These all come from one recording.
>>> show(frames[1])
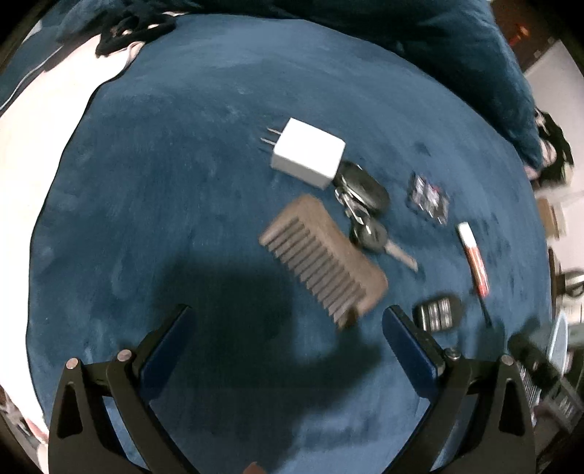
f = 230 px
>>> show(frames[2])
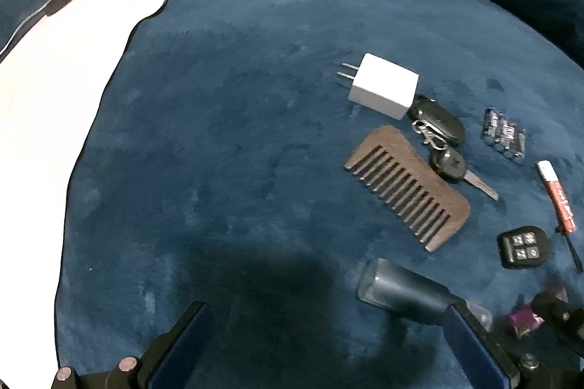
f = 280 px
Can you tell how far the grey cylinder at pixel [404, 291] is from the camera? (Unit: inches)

5.7

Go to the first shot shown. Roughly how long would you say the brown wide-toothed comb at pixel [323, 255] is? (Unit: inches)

3.6

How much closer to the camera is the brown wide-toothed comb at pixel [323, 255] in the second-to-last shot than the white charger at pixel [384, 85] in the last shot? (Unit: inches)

1.2

